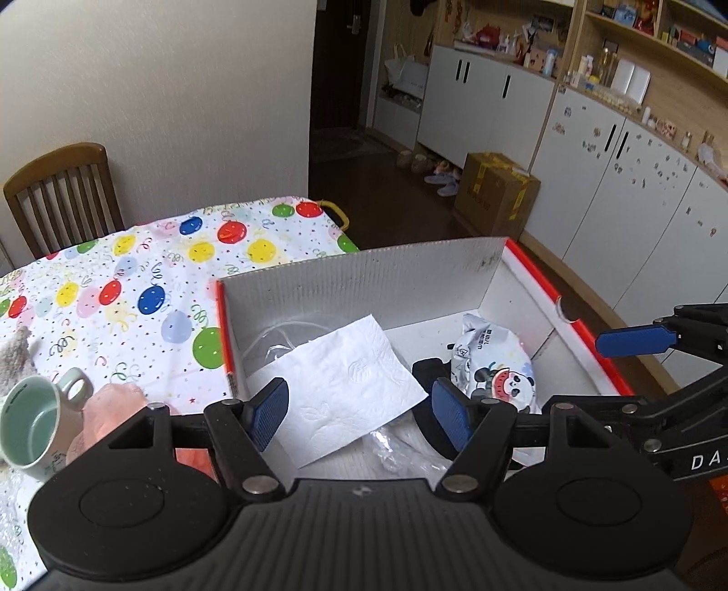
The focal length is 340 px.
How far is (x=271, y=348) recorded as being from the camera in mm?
270

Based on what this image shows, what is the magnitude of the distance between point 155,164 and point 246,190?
1.196ft

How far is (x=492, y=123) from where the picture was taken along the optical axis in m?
1.645

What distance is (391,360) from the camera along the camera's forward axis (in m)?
0.272

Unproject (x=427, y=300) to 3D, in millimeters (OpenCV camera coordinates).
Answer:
(66, -2, 337)

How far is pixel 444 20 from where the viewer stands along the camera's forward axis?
1619 millimetres

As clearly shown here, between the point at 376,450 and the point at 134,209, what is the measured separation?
3.774ft

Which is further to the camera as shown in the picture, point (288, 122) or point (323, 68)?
point (323, 68)

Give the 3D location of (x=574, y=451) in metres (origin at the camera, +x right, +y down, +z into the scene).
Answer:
(0.048, 0.034, 0.060)

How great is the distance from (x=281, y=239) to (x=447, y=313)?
0.231 metres

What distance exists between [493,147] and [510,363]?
6.001 ft

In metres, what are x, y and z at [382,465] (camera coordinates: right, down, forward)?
(0.016, 0.125, 0.240)

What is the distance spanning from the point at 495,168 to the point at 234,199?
3.975 ft

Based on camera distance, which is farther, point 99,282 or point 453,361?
point 99,282

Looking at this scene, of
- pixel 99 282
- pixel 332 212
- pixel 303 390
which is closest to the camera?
pixel 303 390

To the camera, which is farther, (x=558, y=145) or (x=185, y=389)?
(x=558, y=145)

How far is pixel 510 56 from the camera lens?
1552mm

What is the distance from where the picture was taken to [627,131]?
999 mm

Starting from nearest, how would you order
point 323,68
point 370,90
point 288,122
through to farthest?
1. point 288,122
2. point 323,68
3. point 370,90

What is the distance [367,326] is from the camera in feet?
0.925

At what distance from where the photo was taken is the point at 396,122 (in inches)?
95.05

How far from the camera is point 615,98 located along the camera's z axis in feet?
3.419

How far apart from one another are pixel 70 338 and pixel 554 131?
1.886 metres
